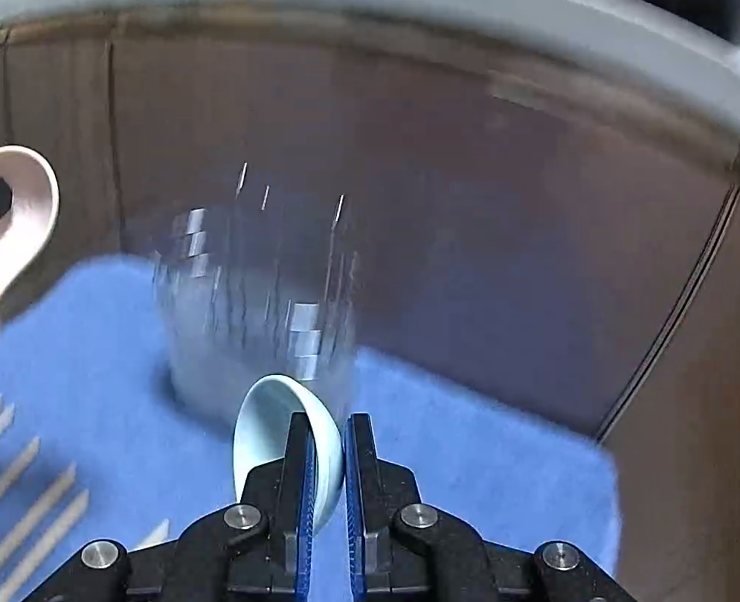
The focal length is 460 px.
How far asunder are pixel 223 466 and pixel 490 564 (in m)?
0.29

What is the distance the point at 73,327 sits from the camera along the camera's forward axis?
15.22 inches

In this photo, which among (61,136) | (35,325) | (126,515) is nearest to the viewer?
(126,515)

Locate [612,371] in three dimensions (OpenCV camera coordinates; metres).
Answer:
(0.214, 0.060, 0.360)

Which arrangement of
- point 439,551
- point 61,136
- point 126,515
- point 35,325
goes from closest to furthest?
point 439,551 < point 126,515 < point 35,325 < point 61,136

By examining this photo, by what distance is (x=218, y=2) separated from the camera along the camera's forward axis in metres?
0.30

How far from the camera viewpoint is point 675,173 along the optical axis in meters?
0.26

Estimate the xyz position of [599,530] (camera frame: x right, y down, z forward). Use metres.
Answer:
(0.189, 0.182, 0.302)

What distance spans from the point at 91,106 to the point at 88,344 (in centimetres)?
26.1

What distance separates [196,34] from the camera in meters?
0.32

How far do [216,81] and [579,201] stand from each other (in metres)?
0.30

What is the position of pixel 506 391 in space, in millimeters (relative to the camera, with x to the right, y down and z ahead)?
(129, 84, 412)

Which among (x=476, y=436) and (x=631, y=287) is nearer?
(x=631, y=287)

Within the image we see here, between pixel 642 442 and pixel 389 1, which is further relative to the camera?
pixel 642 442

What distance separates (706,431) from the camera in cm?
34.9

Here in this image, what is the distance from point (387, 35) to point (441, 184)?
0.385 feet

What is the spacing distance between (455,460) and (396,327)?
132 mm

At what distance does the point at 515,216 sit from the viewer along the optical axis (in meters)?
0.32

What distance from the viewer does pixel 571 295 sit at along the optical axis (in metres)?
0.34

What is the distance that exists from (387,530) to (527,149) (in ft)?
0.94

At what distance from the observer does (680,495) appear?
1.305 ft

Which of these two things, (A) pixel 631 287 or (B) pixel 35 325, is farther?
(B) pixel 35 325

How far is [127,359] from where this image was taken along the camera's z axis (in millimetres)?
371
